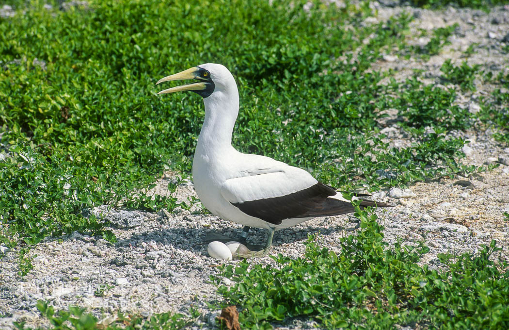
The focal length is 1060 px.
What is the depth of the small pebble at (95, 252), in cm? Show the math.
Endpoints: (87, 246), (102, 255)
True size ≈ 14.2 cm
Size in pixels = √((102 - 87)² + (255 - 246)²) = 17 px
Depth = focal length × true size / size in pixels = 1060 × 14.2 / 17 = 885.4 cm
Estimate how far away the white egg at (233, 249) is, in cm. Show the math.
Endpoints: (239, 242), (232, 254)
True size ≈ 11.9 cm
Size in pixels = √((239 - 232)² + (254 - 242)²) = 14 px
Depth = focal length × true size / size in pixels = 1060 × 11.9 / 14 = 901.0 cm
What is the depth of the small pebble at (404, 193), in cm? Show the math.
Endpoints: (389, 192), (416, 195)
True size ≈ 28.6 cm
Size in pixels = √((416 - 389)² + (195 - 192)²) = 27 px
Depth = focal length × true size / size in pixels = 1060 × 28.6 / 27 = 1122.8 cm
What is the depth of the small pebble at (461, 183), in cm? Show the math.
Endpoints: (454, 182), (471, 184)
True size ≈ 18.9 cm
Size in pixels = √((471 - 454)² + (184 - 182)²) = 17 px
Depth = focal length × true size / size in pixels = 1060 × 18.9 / 17 = 1178.5 cm
